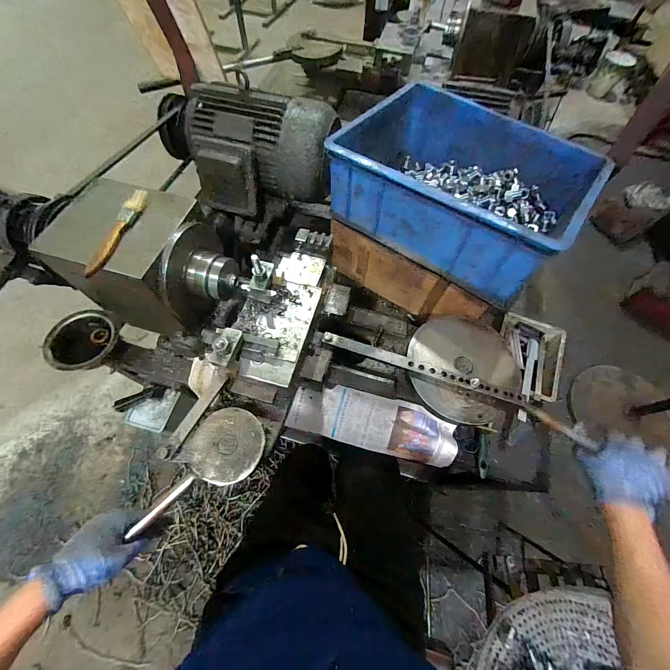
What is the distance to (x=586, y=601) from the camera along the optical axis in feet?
1.720

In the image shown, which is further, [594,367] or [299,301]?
[594,367]

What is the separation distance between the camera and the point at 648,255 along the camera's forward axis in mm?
1643

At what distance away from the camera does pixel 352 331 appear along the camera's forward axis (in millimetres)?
570

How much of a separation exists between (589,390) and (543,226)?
3.764ft

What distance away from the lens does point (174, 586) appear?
3.397 ft

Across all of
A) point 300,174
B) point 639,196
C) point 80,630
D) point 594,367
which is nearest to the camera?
point 300,174

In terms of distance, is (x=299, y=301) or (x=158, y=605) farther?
(x=158, y=605)

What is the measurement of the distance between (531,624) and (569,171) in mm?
796

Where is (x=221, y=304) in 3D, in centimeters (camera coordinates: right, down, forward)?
(-21.9, -5.8, 58.7)

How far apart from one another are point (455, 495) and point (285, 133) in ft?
4.213

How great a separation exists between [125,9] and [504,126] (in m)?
0.864

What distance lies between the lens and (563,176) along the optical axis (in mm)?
559

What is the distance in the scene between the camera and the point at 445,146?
656mm

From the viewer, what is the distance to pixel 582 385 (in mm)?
1353

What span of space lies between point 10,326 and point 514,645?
1.936 meters

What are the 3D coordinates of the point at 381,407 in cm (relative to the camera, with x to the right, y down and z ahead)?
(8.7, 13.7, 57.1)

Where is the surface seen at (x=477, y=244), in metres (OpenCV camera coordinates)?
(0.220, -0.140, 0.468)

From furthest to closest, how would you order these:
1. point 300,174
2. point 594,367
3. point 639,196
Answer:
point 639,196 > point 594,367 > point 300,174

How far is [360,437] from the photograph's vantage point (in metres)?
0.588

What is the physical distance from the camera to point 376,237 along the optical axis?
584mm

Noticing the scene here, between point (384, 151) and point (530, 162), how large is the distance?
29.2cm
